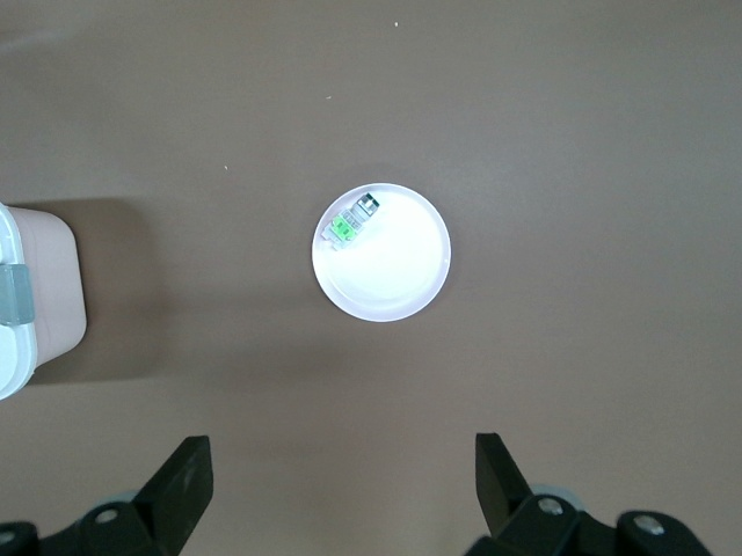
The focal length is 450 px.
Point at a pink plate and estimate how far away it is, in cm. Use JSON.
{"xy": [400, 279], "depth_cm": 61.4}
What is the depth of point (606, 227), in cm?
60.4
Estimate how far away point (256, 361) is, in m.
0.64
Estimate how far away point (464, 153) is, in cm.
59.8
